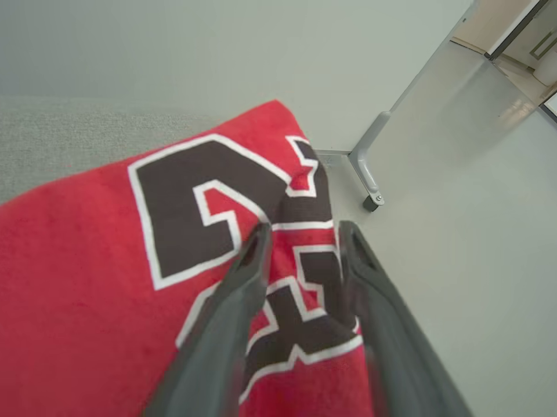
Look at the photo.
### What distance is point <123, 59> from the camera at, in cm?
48.5 centimetres

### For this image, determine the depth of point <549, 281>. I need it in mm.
963 millimetres

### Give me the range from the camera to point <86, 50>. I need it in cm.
45.5 centimetres

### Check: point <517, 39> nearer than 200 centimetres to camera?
no

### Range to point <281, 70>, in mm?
599 millimetres

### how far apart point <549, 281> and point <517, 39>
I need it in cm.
340.7 centimetres

